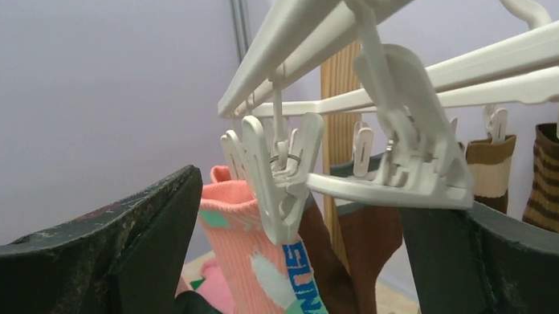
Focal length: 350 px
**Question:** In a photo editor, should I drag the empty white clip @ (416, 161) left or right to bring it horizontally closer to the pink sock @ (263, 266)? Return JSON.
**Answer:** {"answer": "left"}

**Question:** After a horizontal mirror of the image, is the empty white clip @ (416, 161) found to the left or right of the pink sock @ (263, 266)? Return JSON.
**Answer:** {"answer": "left"}

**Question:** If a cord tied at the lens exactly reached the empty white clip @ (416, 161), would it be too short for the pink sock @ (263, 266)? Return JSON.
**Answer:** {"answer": "yes"}

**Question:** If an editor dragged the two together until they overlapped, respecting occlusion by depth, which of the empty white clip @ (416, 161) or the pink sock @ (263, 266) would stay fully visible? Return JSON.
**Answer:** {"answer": "the empty white clip"}

